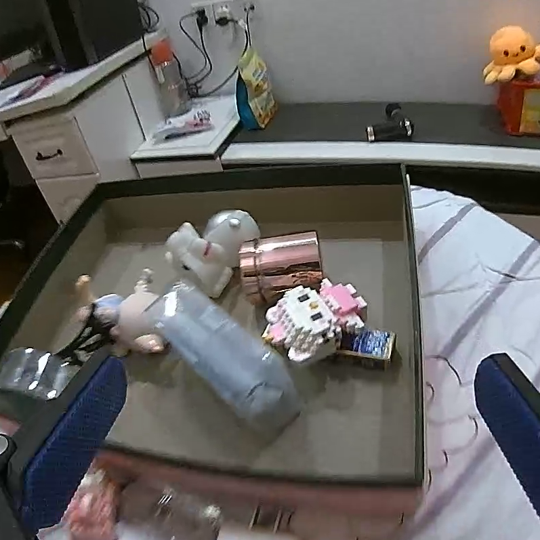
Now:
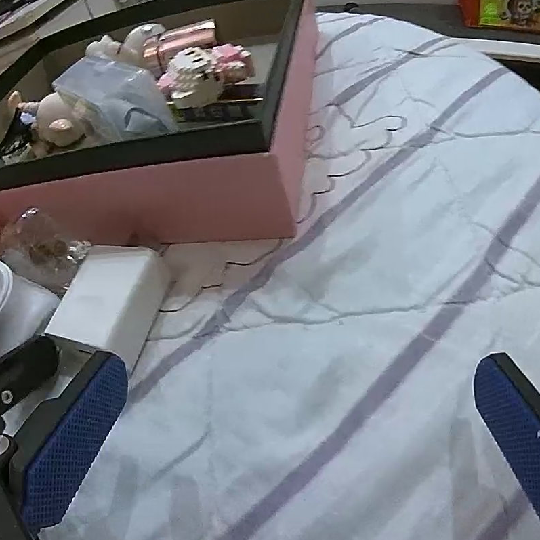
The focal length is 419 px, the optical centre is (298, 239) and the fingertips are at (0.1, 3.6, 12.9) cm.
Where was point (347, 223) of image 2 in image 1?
[459, 507]
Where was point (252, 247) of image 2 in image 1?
[376, 522]
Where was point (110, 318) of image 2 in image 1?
out of view
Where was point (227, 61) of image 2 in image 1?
[345, 315]
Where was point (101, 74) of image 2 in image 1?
[216, 340]
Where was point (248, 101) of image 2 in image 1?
[363, 357]
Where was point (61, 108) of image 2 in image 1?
[145, 323]
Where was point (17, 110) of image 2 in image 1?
[92, 308]
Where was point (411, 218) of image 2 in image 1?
[508, 501]
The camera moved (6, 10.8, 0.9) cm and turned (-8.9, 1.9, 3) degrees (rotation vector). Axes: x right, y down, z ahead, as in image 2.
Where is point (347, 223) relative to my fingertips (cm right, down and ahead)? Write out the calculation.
Match in image 1: (459, 507)
Lens distortion: too large to triangulate
Depth by eye ≈ 17.9 cm
Right of the camera = (x − centre x) × depth / focal length = (347 − 298) × 17.9 / 419 = 2.1 cm
Down from the camera = (y − centre y) × depth / focal length = (223 − 239) × 17.9 / 419 = -0.7 cm
From the fingertips = (right, down, depth) − fingertips = (2.1, -0.7, 17.9) − (0.1, 3.6, 12.9) = (2.0, -4.3, 5.0) cm
Between the fingers? no
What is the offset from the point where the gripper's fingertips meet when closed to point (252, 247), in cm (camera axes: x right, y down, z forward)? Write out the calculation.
Match in image 1: (376, 522)
Lens distortion: too large to triangulate
Depth by eye ≈ 18.1 cm
Right of the camera = (x − centre x) × depth / focal length = (252 − 298) × 18.1 / 419 = -2.0 cm
Down from the camera = (y − centre y) × depth / focal length = (247 − 239) × 18.1 / 419 = 0.3 cm
From the fingertips = (right, down, depth) − fingertips = (-2.0, 0.3, 18.1) − (0.1, 3.6, 12.9) = (-2.1, -3.3, 5.2) cm
Between the fingers? no
